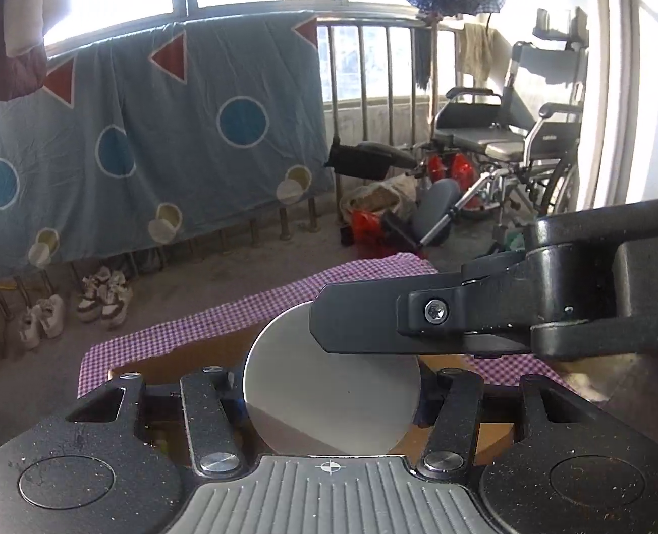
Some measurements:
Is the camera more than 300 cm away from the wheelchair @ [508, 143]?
No
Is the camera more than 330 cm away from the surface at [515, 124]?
No
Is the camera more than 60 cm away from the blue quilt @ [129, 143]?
Yes
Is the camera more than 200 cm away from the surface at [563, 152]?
No
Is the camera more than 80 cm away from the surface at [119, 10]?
Yes
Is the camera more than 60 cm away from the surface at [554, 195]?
Yes
